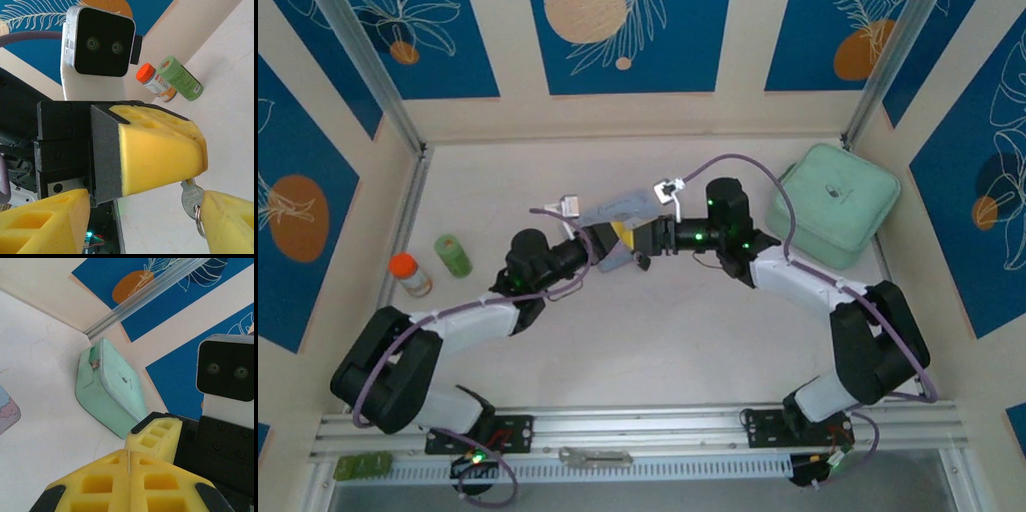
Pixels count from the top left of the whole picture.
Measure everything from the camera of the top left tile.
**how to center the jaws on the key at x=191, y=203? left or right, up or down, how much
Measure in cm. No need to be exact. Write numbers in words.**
Right two centimetres, down one centimetre.

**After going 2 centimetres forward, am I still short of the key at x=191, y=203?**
No.

